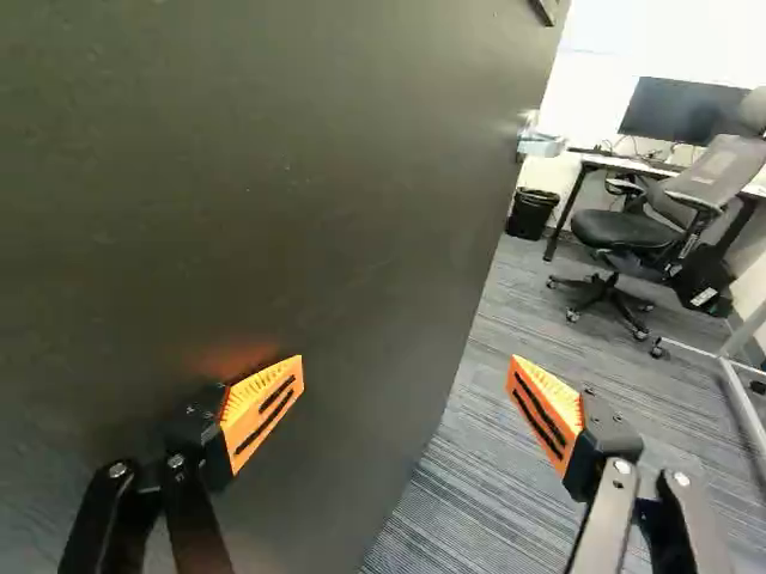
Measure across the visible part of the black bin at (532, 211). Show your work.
Real size: about 43.2 cm
Edges: (525, 238), (539, 190)
Apparent size = sqrt((539 - 525)^2 + (238 - 190)^2) = 50 px
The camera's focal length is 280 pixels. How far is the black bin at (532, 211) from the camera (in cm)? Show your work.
Distance from the camera = focal length * real size / apparent size = 280 * 43.2 / 50 = 241.9 cm
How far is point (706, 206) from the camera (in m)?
1.169
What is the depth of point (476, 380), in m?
1.287
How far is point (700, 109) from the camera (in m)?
1.721
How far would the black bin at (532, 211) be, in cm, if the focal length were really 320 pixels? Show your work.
Distance from the camera = focal length * real size / apparent size = 320 * 43.2 / 50 = 276.5 cm
